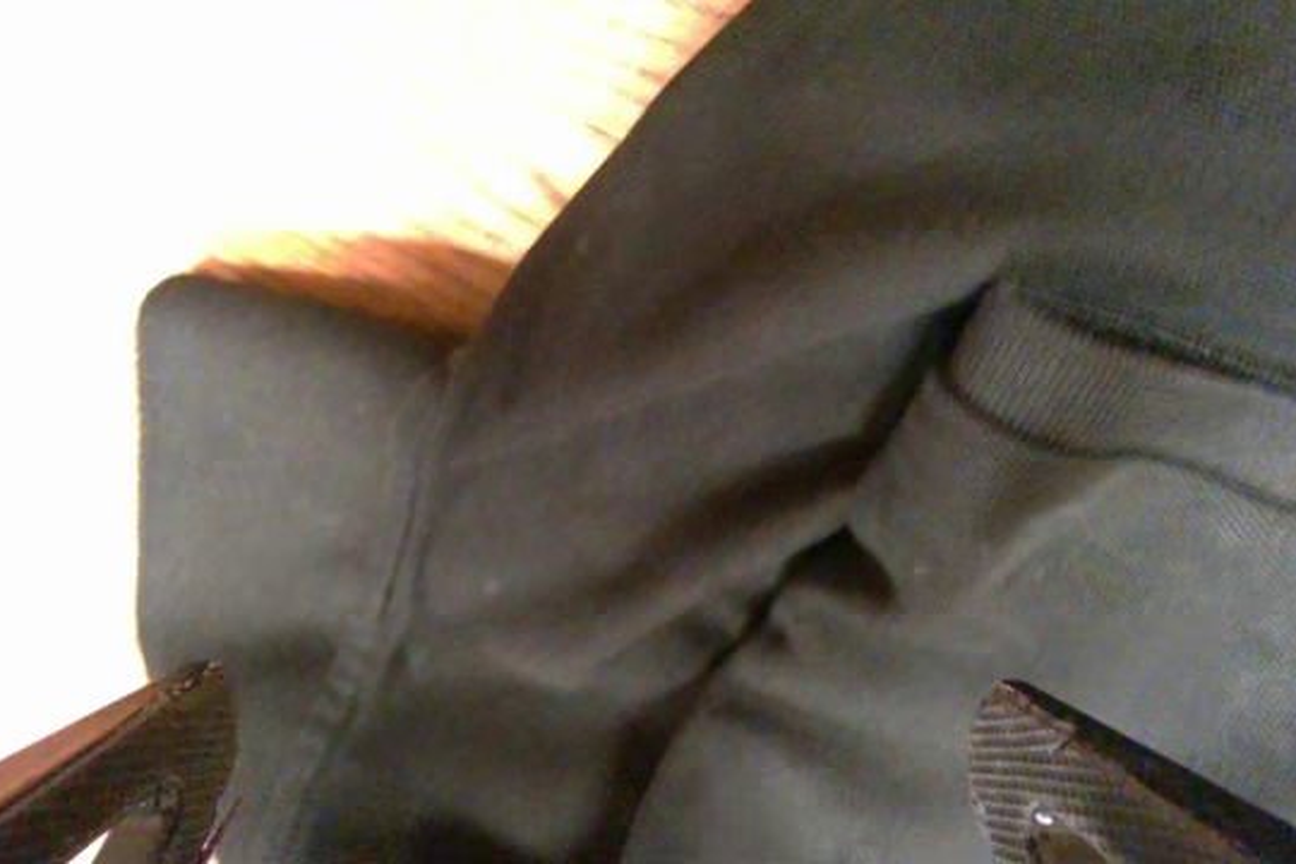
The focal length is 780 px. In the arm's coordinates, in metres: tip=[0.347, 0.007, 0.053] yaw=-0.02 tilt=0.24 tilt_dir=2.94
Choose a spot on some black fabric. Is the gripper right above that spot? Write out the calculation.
Black fabric: at (898, 433)
Going straight down, the gripper lands at: (677, 496)
Offset right in the picture ~ 0.038 m
Offset up in the picture ~ 0.016 m
Picture right, in the arm's axes = (cos(yaw), sin(yaw)) = (cos(-0.02), sin(-0.02)) = (1.000, -0.020)
Picture up, in the arm's axes = (-sin(yaw), cos(yaw)) = (0.020, 1.000)
Move = offset right * picture right + offset up * picture up = 0.038 * (1.000, -0.020) + 0.016 * (0.020, 1.000) = (0.038, 0.015) m
Target = tip + move = (0.347, 0.007) + (0.038, 0.015) = (0.385, 0.022) m
Distance to move = sqrt(0.038**2 + 0.015**2) = 0.041 m
Lined up (within 0.02 m)? 0.041 >= 0.02, so no
